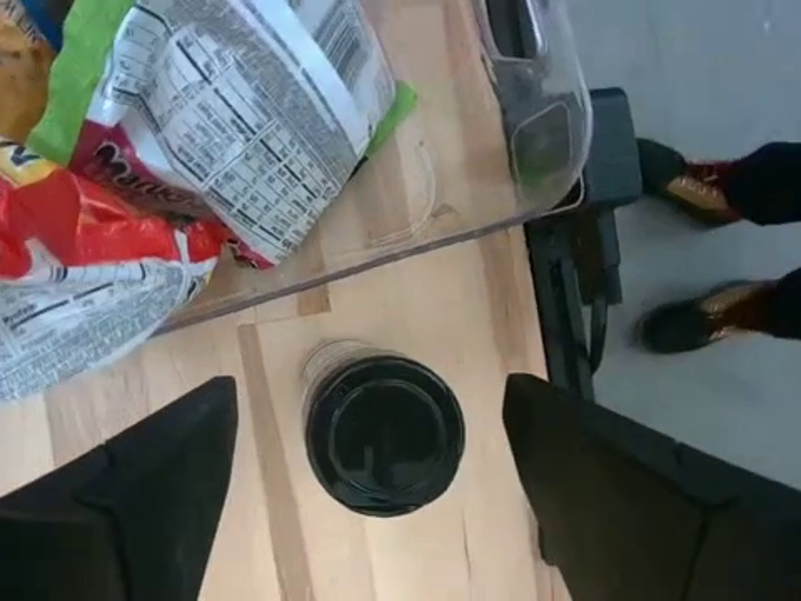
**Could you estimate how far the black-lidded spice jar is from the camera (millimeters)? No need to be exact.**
148

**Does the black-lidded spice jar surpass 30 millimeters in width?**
Yes.

